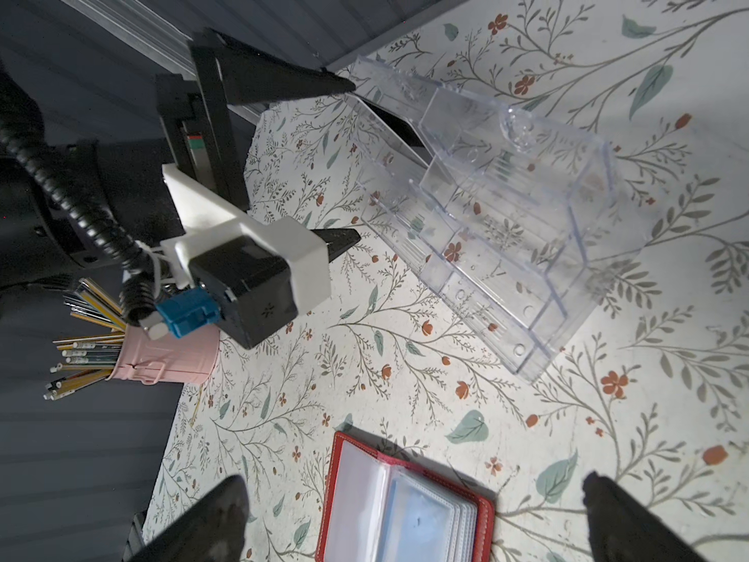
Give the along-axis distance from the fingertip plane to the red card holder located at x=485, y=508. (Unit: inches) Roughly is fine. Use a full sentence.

Looking down the gripper's axis, the fingertips are behind the red card holder located at x=485, y=508 by 3 in.

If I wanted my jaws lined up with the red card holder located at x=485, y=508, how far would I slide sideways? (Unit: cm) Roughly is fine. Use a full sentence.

The lateral offset of the red card holder located at x=485, y=508 from the gripper fingertips is 4 cm right.

